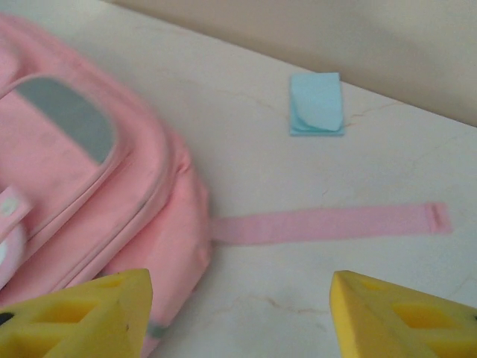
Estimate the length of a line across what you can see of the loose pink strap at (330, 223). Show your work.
Physical span: about 2.6 cm
Edges: (330, 209), (331, 239)
Span in pixels = sqrt((331 - 330)^2 + (239 - 209)^2) = 30 px
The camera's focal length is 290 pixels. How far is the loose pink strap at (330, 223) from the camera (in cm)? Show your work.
Depth = focal length * physical span / span in pixels = 290 * 2.6 / 30 = 25.1 cm
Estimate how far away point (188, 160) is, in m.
0.23
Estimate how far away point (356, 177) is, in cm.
26.7
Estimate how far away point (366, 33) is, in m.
0.26
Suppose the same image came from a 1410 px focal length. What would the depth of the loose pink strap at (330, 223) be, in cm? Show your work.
Depth = focal length * physical span / span in pixels = 1410 * 2.6 / 30 = 122.2 cm
